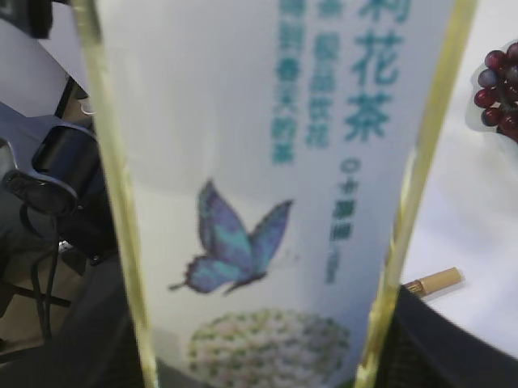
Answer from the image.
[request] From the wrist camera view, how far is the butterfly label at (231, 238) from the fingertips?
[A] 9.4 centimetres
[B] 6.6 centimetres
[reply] [B]
